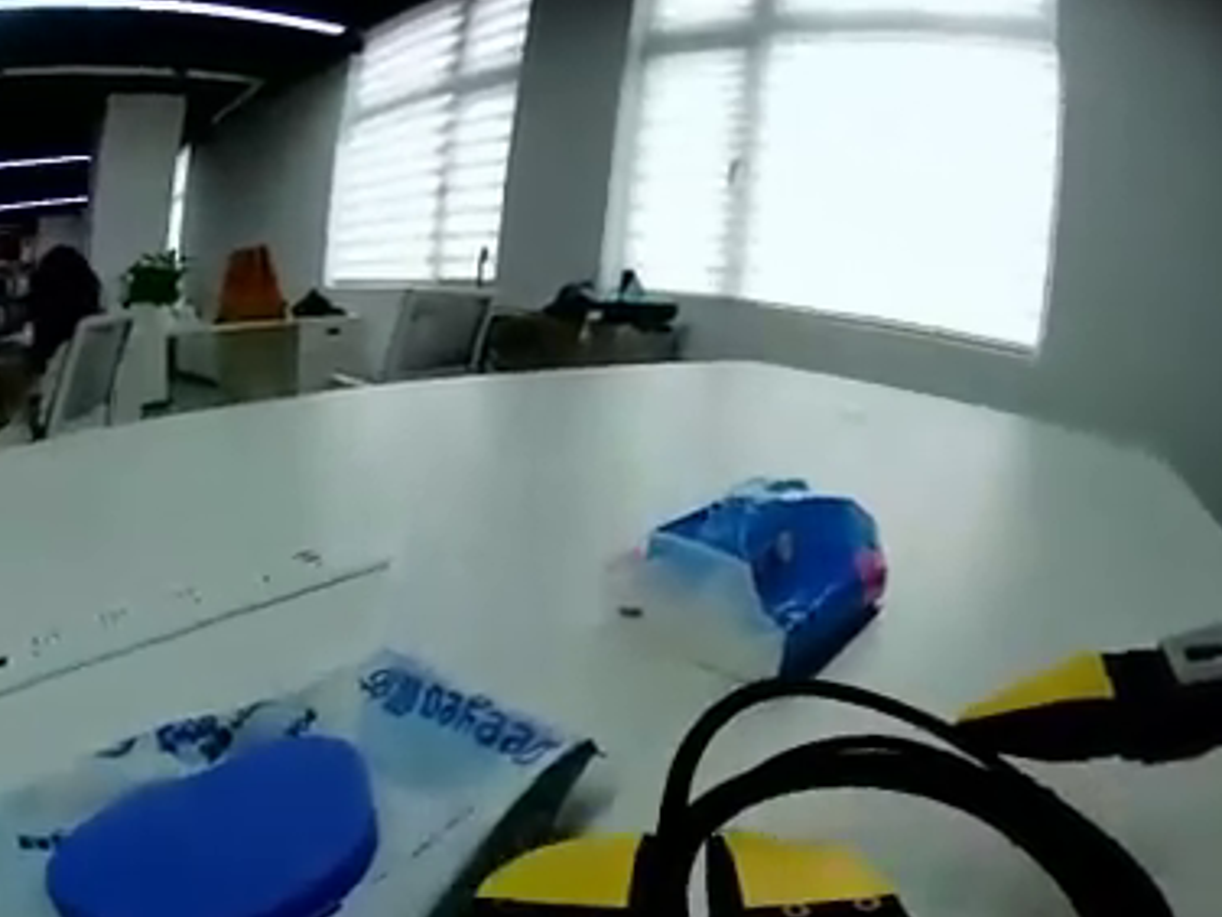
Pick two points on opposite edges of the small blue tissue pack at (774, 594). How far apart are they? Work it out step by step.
Actual span ≈ 9.7 cm
Edges: (691, 511), (834, 654)
Span in pixels = √((834 − 691)² + (654 − 511)²) = 202 px
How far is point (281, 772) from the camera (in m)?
0.168
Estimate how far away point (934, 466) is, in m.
0.811
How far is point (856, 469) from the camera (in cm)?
73.4
